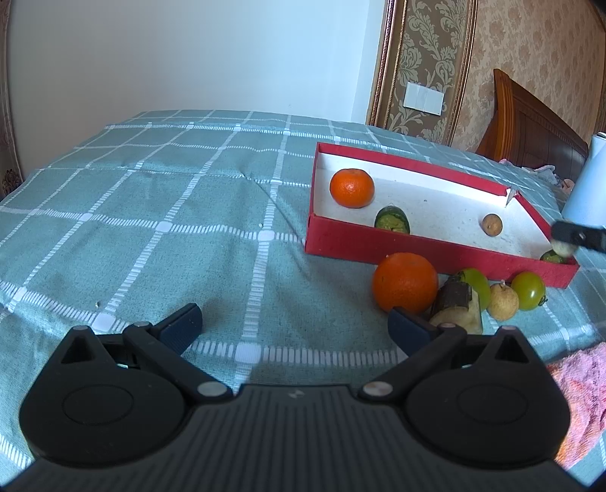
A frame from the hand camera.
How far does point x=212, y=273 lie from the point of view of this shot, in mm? That's 183 millimeters.
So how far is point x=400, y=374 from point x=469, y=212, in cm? Close to 32.6 centimeters.
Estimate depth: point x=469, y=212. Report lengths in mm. Maybe 315 millimeters.
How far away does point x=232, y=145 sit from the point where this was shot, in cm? Its depth is about 39.8 centimeters.
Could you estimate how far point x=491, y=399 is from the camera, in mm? Its depth is about 47 millimeters.
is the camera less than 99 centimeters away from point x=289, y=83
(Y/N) Y
